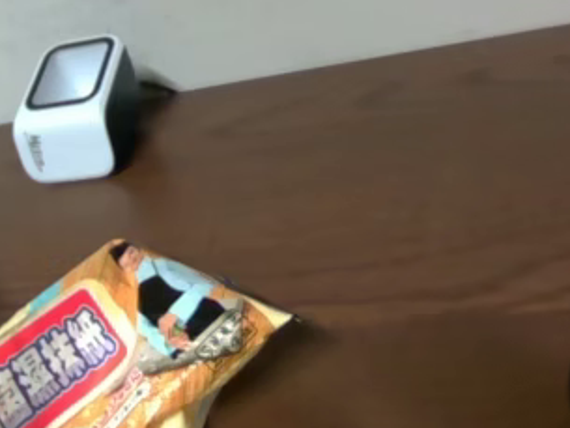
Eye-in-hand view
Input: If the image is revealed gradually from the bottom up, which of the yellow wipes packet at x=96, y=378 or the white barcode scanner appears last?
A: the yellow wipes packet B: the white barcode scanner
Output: B
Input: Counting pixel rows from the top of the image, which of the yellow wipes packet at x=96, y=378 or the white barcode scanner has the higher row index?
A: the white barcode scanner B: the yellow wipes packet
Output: B
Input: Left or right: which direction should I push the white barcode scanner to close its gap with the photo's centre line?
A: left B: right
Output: B
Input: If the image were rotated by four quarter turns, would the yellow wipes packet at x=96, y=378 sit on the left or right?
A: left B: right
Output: A
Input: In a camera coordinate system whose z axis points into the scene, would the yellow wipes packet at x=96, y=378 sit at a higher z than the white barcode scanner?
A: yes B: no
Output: B
